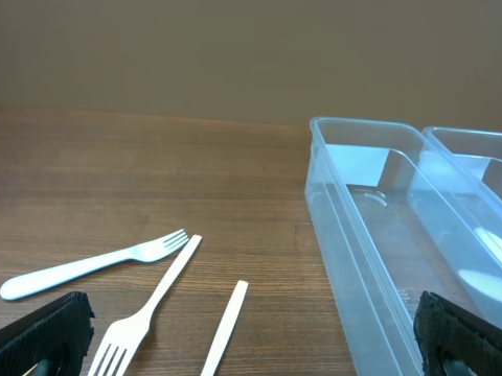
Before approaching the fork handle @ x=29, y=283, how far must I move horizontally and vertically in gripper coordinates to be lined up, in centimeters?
Left 18.9 cm; down 12.4 cm
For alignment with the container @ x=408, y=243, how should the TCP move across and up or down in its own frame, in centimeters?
Right 17.3 cm; down 15.1 cm
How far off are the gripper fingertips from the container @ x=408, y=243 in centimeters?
33.5 cm
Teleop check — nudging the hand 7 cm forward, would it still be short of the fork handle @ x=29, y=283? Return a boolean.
True
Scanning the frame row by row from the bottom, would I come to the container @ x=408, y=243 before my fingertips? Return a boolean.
False
